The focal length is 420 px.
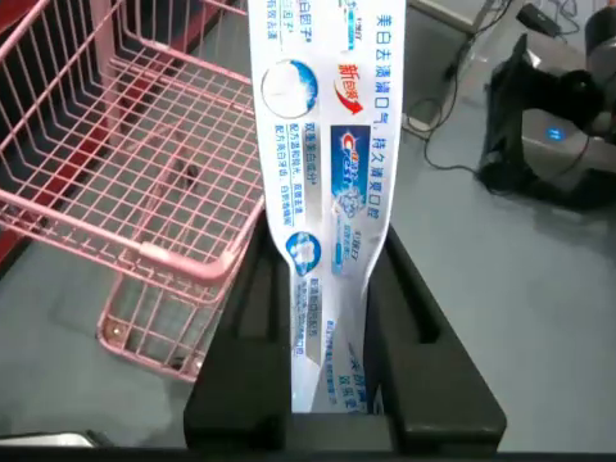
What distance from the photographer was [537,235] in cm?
139.8

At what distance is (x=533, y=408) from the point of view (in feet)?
3.83

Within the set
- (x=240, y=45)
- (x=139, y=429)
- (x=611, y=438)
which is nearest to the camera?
(x=139, y=429)

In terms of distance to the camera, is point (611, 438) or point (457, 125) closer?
point (611, 438)

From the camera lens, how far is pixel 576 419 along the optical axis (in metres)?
1.19

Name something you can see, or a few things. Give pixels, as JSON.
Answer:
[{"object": "toothpaste box", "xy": [318, 128]}]

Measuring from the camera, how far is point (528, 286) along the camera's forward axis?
131.4 cm

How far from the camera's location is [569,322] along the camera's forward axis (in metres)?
1.30

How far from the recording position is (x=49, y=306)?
3.287 ft

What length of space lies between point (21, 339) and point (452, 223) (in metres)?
1.22

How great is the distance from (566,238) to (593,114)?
391mm

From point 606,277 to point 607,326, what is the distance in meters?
0.16

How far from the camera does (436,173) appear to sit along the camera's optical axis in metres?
1.40

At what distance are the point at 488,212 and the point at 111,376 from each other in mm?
1192

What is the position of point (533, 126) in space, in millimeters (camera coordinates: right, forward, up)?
(640, 1257, 300)

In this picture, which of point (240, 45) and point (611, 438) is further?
point (240, 45)

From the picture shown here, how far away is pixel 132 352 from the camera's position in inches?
37.38

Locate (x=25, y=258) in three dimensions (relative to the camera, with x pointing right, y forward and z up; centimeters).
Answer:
(-72.2, 102.5, -7.0)
